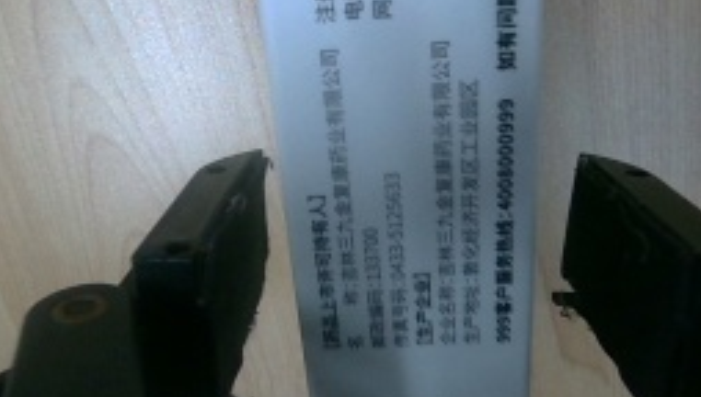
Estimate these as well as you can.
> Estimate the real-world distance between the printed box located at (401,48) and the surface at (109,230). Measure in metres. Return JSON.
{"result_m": 0.125}
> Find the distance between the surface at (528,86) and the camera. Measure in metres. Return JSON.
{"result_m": 0.079}
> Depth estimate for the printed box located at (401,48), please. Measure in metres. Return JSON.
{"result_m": 0.079}
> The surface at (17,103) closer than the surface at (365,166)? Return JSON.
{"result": false}
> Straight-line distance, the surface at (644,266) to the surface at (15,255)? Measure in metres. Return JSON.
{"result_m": 0.169}
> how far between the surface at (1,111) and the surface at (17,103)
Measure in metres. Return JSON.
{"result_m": 0.005}
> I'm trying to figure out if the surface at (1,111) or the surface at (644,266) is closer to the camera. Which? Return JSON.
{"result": "surface at (644,266)"}
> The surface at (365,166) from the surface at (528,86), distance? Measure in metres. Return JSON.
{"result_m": 0.025}
